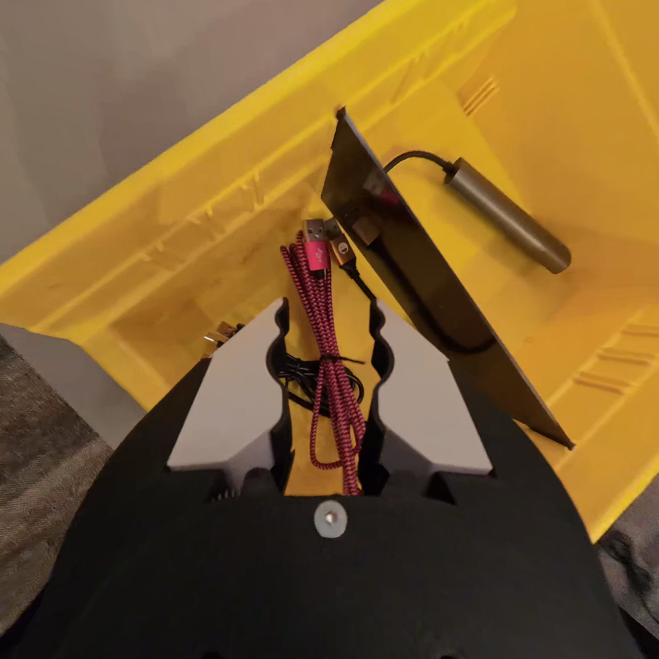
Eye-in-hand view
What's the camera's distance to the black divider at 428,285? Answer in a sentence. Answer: The depth is 5.8 inches.
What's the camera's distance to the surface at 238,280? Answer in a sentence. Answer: The depth is 7.1 inches.
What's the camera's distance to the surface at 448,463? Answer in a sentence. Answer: The depth is 2.5 inches.
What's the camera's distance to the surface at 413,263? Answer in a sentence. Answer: The depth is 5.6 inches.
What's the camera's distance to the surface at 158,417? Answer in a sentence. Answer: The depth is 2.8 inches.
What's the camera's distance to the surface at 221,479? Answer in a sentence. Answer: The depth is 2.4 inches.
